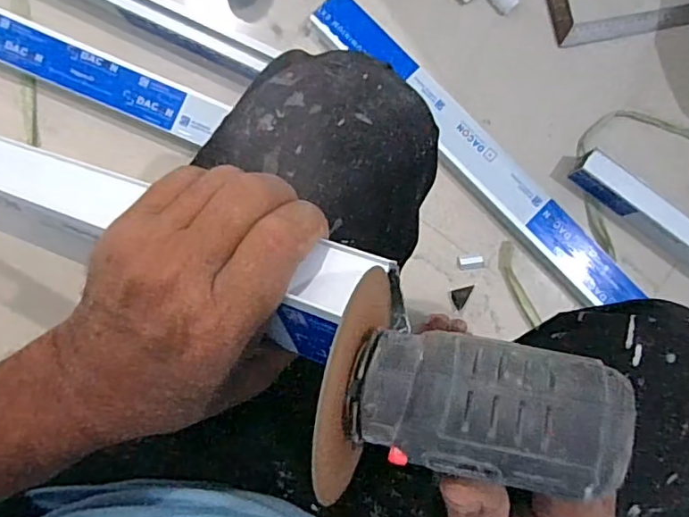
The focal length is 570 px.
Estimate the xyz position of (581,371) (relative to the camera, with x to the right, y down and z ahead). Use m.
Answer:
(0.085, 0.040, 0.195)

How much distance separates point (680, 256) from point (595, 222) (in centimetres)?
12.0

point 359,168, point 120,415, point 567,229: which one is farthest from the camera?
point 567,229

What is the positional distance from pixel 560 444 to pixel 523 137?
0.643 meters

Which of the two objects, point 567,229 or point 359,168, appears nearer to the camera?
point 359,168

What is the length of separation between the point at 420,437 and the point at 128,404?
14.0cm

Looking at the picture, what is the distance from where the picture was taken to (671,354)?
33.1 cm

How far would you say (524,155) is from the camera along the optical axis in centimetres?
76.1

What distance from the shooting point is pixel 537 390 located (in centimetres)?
19.2

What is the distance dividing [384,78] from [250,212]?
0.523 feet

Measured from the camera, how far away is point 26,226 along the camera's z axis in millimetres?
410

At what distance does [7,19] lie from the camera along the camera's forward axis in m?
0.738

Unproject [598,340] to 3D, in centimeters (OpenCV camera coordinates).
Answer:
(17.1, 5.5, 36.6)

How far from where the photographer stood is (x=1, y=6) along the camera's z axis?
0.759 meters

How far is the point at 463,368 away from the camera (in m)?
0.202

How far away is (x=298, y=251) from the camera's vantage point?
0.247 metres

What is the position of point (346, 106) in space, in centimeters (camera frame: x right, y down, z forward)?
(0.4, -9.1, 34.2)

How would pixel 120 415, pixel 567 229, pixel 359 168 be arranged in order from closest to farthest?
pixel 120 415 < pixel 359 168 < pixel 567 229

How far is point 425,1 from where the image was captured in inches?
30.14

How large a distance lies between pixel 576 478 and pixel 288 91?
0.878 feet

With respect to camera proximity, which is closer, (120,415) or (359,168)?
(120,415)

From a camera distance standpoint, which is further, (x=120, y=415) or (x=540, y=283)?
(x=540, y=283)

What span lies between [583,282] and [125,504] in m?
0.592
